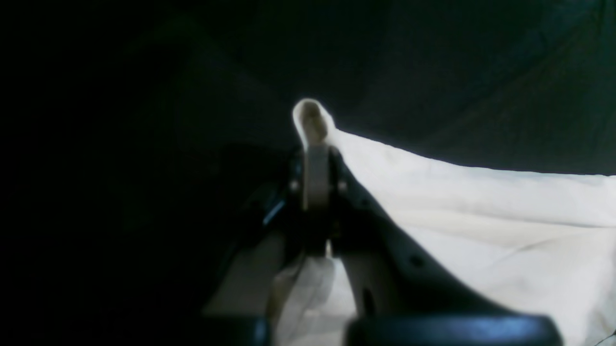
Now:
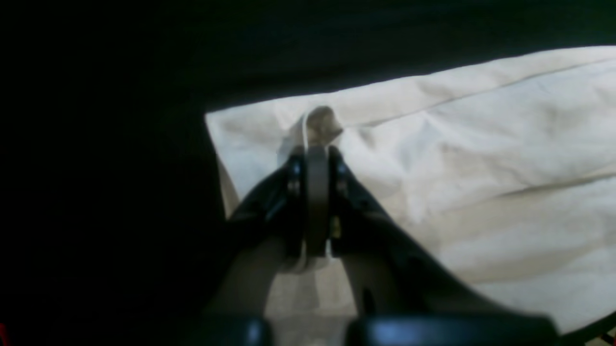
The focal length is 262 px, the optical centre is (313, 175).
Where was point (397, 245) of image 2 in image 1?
on the gripper
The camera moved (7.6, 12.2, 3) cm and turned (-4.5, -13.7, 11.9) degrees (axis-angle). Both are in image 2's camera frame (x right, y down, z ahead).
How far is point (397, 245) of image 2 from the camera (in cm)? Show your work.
In image 1: it moves with the camera, so can't triangulate
Depth ~ 6.7 cm
